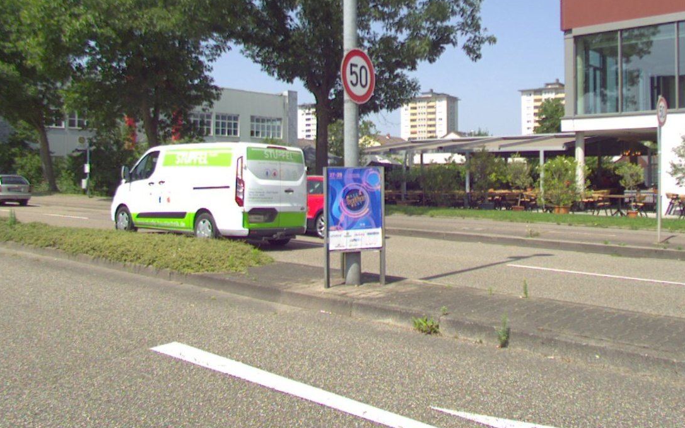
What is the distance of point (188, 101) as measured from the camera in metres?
33.0

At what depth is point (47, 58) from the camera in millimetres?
28343

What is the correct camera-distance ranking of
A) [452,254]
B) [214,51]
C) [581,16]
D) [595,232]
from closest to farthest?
[452,254]
[595,232]
[581,16]
[214,51]

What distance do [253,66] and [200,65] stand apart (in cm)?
550

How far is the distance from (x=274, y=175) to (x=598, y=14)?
18.8 metres

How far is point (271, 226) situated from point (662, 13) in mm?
19024

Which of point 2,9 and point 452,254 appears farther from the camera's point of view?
point 2,9

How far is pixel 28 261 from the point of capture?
399 inches

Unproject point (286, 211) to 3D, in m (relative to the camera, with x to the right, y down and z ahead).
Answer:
(-0.92, -0.05, 10.40)

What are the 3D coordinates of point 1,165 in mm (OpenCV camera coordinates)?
(-30820, -4347, 57814)

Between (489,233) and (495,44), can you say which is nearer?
(489,233)

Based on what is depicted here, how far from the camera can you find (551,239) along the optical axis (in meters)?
14.2

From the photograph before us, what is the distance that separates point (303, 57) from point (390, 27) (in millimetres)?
4554

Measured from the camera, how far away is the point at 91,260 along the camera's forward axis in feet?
31.2

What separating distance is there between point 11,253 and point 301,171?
5.15 m

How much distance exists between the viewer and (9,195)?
2790 cm

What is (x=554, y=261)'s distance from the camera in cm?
1120

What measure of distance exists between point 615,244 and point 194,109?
2166cm

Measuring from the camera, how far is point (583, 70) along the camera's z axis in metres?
24.8

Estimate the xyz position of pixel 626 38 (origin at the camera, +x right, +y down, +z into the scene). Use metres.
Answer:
(11.11, -6.67, 23.75)

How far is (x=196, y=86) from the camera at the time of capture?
34.5 m

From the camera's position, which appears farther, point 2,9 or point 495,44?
point 2,9

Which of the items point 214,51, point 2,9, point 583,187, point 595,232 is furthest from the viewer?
point 2,9
